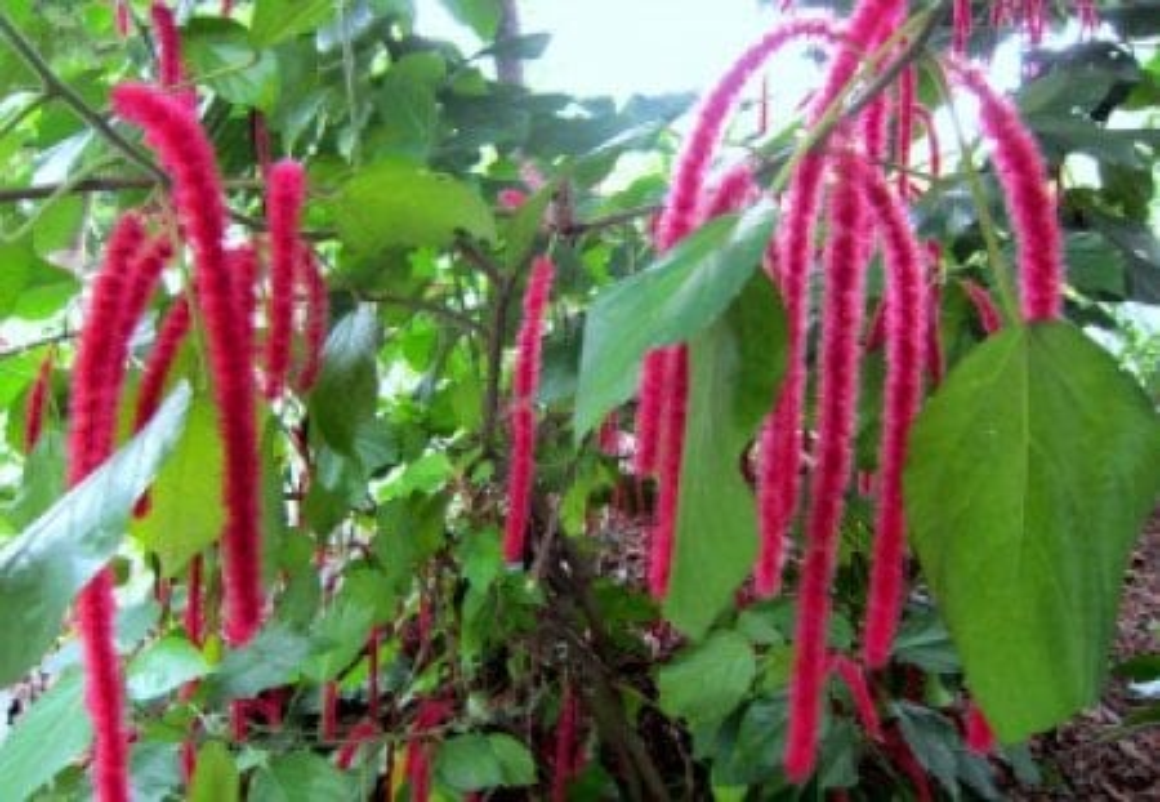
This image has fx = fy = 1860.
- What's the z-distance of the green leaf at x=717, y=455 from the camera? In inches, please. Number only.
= 33.9
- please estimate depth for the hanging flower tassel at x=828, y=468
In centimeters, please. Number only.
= 88.6
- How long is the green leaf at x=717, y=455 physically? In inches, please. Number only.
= 6.6
